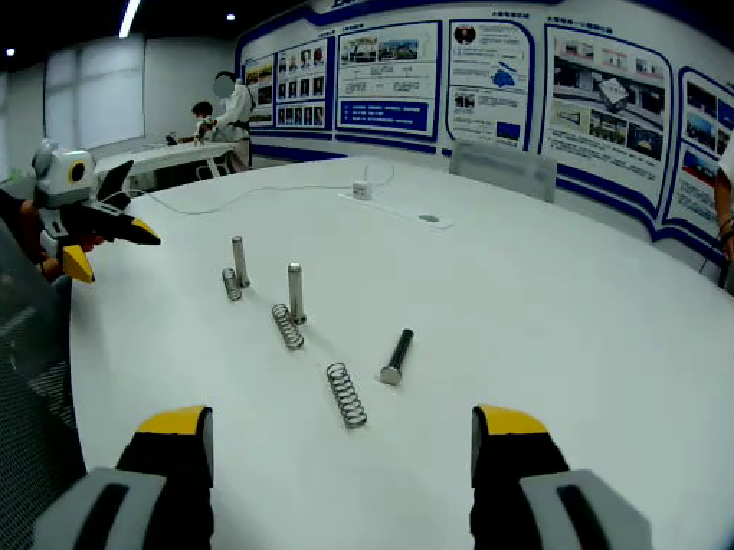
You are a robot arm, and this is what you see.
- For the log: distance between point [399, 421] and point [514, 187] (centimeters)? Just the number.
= 109.0
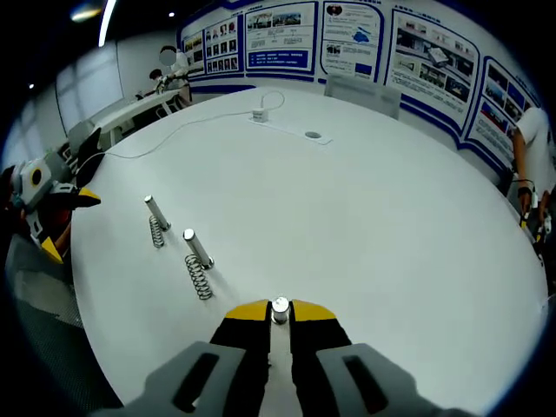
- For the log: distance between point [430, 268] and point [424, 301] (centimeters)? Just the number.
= 5.2
